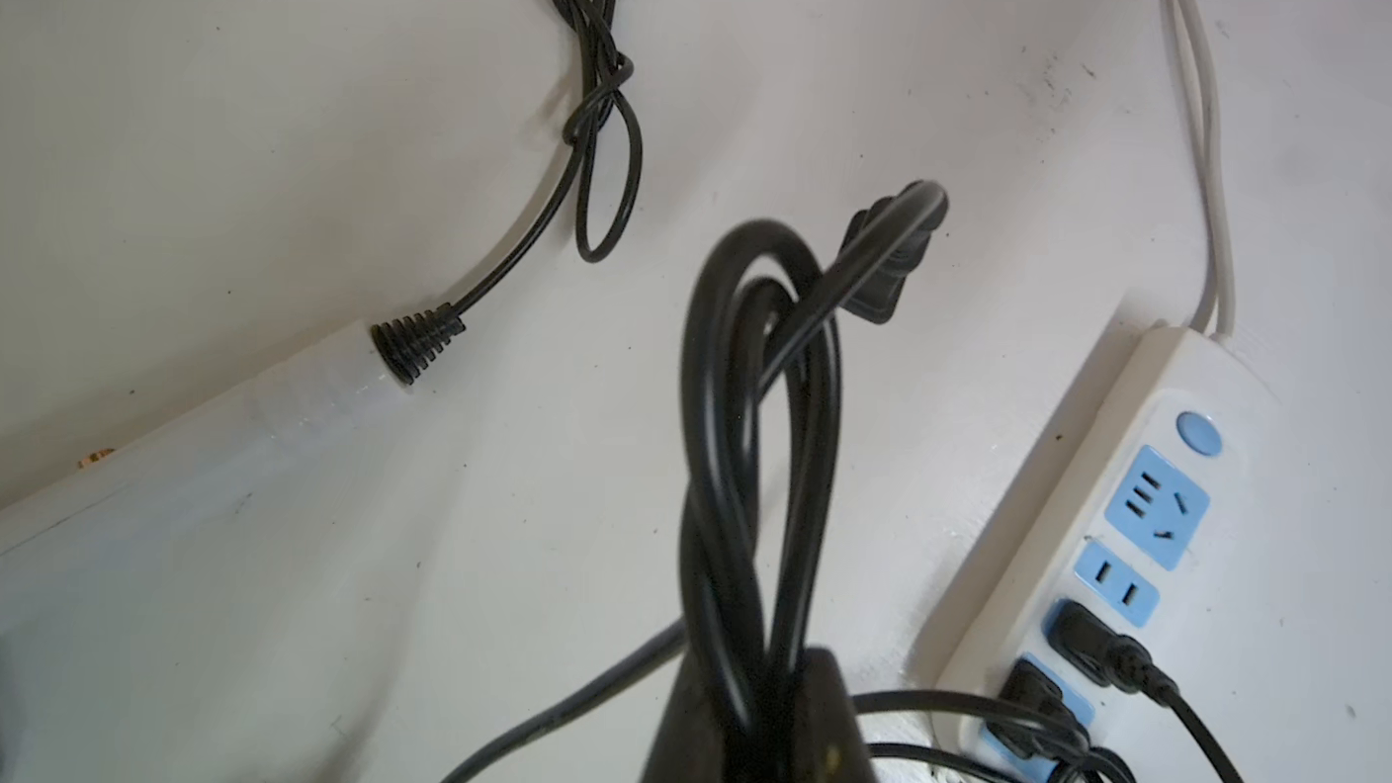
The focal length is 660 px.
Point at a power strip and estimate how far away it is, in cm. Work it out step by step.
Pixel: (1155, 477)
Opposite edges: (1029, 706), (1236, 360)
Size in the image = √((1236 − 1029)² + (706 − 360)²) = 403 px
Actual size ≈ 15.5 cm
Depth = focal length × actual size ÷ size in the image = 660 × 15.5 ÷ 403 = 25.4 cm
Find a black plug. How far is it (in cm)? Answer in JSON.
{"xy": [1083, 638], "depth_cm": 23.7}
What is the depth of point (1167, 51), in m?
0.328
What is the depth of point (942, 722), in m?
0.250
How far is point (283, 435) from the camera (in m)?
0.231
